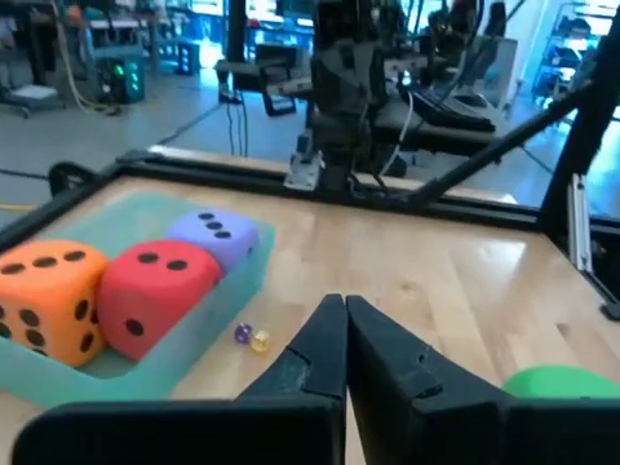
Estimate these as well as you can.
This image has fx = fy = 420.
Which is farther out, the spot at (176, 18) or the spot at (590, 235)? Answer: Looks like the spot at (176, 18).
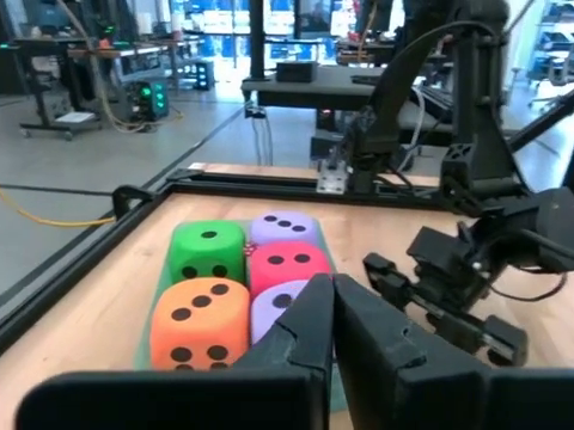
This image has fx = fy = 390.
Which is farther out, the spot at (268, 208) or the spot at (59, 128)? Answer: Looks like the spot at (59, 128).
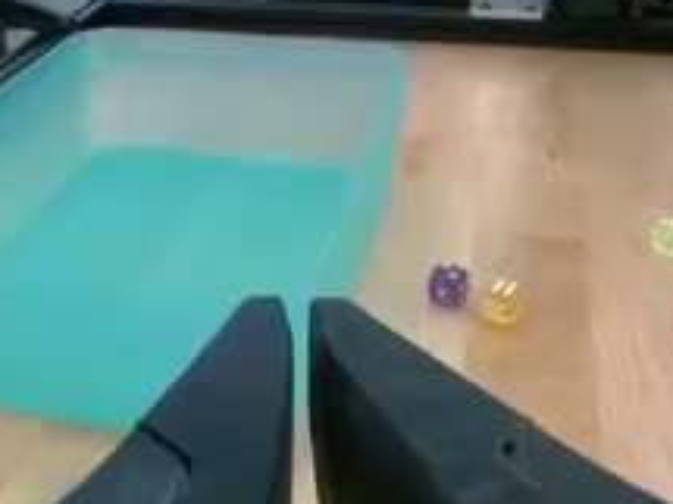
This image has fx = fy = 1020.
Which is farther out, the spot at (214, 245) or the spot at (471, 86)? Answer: Looks like the spot at (471, 86).
